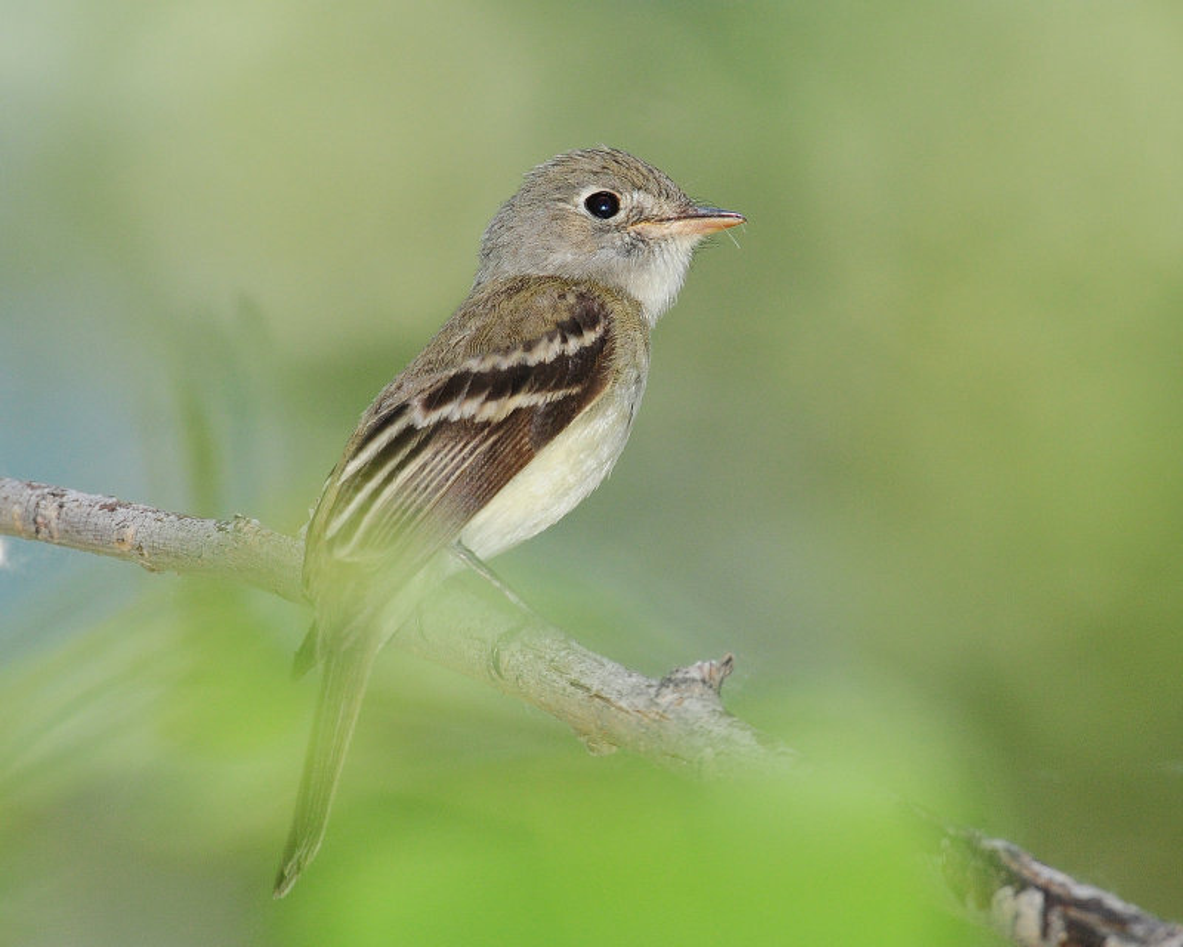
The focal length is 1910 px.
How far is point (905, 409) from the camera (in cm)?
24.8
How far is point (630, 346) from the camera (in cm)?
26.5
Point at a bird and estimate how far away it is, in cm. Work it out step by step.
Position in the image: (487, 425)
Edges: (274, 892), (646, 164)
Apparent size = sqrt((646 - 274)**2 + (892 - 164)**2) = 818 px
Physical size ~ 10.6 cm
Depth = focal length * physical size / apparent size = 1910 * 10.6 / 818 = 24.8 cm
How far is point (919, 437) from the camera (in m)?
0.247
